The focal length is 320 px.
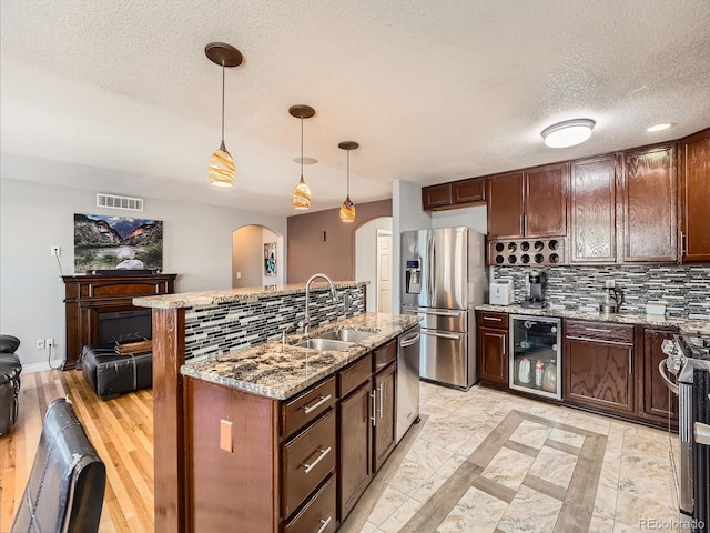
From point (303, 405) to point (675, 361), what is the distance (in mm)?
2291

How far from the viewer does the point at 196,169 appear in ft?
12.3

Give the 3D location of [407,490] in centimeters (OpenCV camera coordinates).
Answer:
(33, 141, 204)

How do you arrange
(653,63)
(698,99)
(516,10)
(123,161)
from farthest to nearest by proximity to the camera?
(123,161) > (698,99) > (653,63) > (516,10)

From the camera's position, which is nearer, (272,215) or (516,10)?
(516,10)

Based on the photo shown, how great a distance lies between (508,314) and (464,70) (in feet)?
8.38

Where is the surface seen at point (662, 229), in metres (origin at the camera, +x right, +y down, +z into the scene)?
(2.74, -0.33, 2.89)

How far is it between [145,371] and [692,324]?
5.24m

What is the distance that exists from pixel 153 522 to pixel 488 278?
12.7 feet

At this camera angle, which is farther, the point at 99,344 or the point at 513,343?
the point at 99,344

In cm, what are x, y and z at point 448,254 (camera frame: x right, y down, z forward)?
(106, -13, 367)

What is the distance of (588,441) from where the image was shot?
8.52ft

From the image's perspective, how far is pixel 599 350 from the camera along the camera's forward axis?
299 cm

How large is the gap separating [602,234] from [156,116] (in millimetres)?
4058

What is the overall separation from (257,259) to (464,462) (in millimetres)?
6574

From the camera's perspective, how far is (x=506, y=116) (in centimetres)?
240

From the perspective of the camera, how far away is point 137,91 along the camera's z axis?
2.06 m

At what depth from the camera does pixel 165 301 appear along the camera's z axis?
1.50 m

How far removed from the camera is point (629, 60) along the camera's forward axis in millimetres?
1761

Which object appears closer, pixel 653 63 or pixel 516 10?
pixel 516 10

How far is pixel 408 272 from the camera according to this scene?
158 inches

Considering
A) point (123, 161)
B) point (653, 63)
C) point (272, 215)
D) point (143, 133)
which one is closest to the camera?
point (653, 63)

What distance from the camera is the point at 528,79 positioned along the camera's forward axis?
1.94 m
